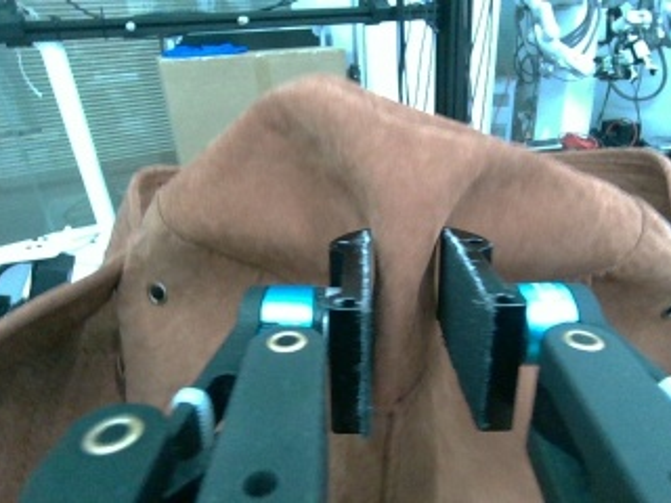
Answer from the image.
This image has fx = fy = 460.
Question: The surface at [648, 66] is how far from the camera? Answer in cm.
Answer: Somewhere near 241.4 cm.

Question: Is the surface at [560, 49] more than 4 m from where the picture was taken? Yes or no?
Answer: no

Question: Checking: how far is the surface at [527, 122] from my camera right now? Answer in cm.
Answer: It's roughly 283.4 cm from the lens.

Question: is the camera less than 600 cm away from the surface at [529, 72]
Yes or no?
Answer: yes

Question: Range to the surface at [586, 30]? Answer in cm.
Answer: Close to 244.5 cm.

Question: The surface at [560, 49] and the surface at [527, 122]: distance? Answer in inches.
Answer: Around 21.0 in.

